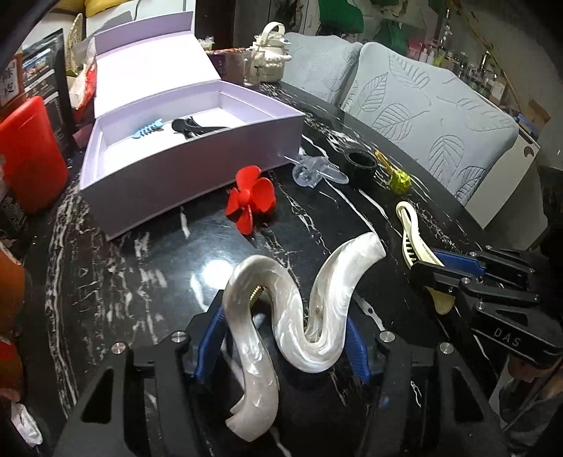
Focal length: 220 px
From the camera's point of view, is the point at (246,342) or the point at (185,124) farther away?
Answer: point at (185,124)
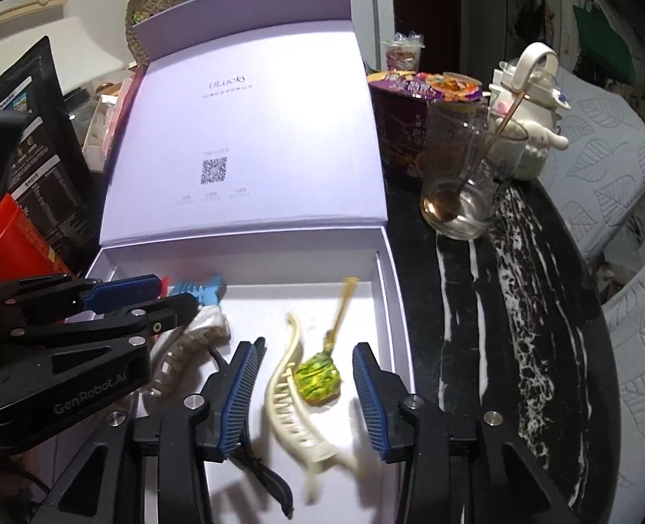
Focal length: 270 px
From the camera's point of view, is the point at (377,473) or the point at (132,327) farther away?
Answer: point at (377,473)
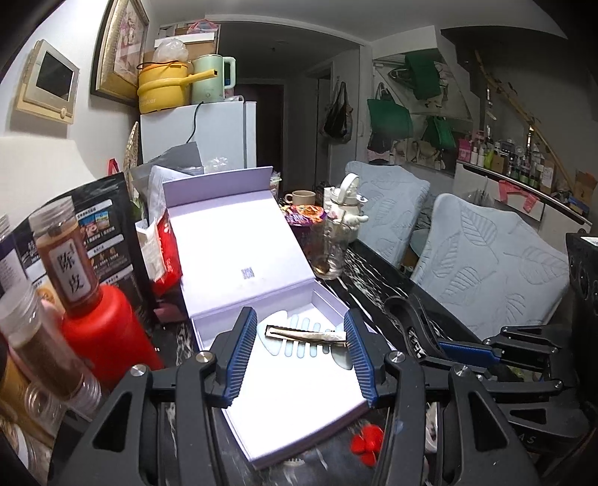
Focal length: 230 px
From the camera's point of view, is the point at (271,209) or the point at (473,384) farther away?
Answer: point at (271,209)
